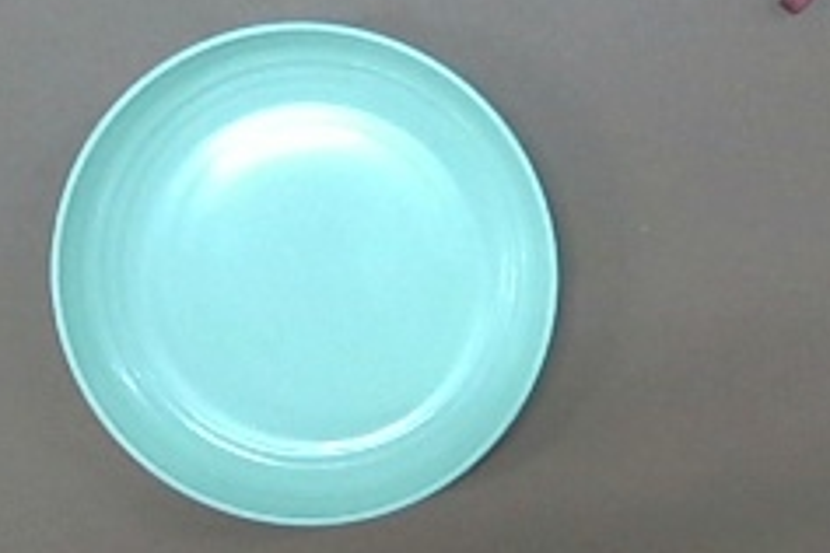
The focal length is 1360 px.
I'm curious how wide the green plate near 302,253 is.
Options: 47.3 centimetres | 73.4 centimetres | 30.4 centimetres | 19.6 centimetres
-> 19.6 centimetres
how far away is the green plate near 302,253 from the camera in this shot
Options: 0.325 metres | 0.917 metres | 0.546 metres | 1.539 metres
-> 0.546 metres
